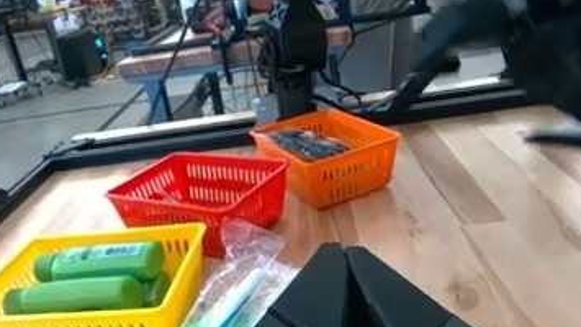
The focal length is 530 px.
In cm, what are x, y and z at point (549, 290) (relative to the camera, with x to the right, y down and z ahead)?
(18.0, 8.9, 36.3)

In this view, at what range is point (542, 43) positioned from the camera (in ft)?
1.088

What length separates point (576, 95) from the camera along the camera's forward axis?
32.9 centimetres

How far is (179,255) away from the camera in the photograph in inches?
16.47

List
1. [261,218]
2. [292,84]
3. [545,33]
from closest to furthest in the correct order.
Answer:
[545,33] → [261,218] → [292,84]

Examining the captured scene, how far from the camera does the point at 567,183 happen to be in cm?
50.8

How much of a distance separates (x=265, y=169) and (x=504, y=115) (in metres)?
0.369

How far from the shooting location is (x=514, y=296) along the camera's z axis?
0.363 metres

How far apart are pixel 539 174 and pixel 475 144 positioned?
4.20 inches

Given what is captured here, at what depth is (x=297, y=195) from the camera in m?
0.556

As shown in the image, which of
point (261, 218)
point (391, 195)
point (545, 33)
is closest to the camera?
point (545, 33)

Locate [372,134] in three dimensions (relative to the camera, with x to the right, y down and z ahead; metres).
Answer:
(0.088, -0.031, 0.575)

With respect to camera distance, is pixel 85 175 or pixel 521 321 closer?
pixel 521 321

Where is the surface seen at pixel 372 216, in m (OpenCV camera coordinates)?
(0.078, 0.051, 0.503)

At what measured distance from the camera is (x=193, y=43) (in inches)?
70.98

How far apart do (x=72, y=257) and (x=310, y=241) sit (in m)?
0.200

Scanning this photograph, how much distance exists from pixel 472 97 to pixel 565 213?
319mm

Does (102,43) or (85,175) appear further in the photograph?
(102,43)

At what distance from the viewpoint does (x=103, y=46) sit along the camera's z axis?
4412 millimetres

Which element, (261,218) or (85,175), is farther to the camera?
(85,175)

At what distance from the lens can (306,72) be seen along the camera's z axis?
72.3 cm

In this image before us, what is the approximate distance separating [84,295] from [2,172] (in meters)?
3.072

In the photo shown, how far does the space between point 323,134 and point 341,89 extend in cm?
17.3
